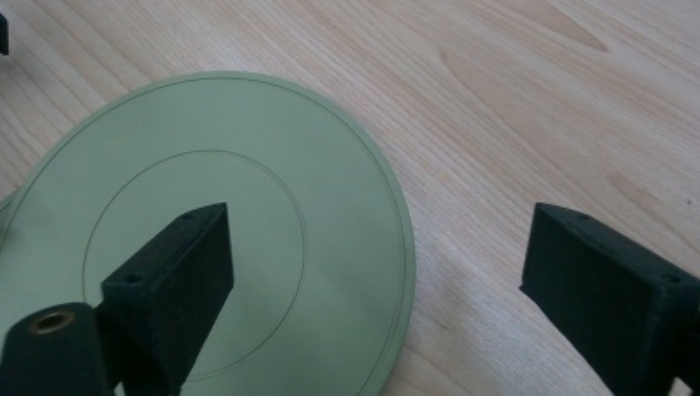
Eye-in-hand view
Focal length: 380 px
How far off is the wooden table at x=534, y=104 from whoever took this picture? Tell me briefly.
The range from the camera to the wooden table at x=534, y=104 is 16.6 cm.
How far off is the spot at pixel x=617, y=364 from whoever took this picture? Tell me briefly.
The range from the camera to the spot at pixel x=617, y=364 is 7.0 cm.
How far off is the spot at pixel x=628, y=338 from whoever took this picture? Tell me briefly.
The range from the camera to the spot at pixel x=628, y=338 is 6.7 cm.
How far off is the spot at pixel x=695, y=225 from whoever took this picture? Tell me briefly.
The range from the camera to the spot at pixel x=695, y=225 is 14.7 cm.
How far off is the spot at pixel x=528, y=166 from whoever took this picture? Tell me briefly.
The range from the camera to the spot at pixel x=528, y=166 is 15.8 cm.
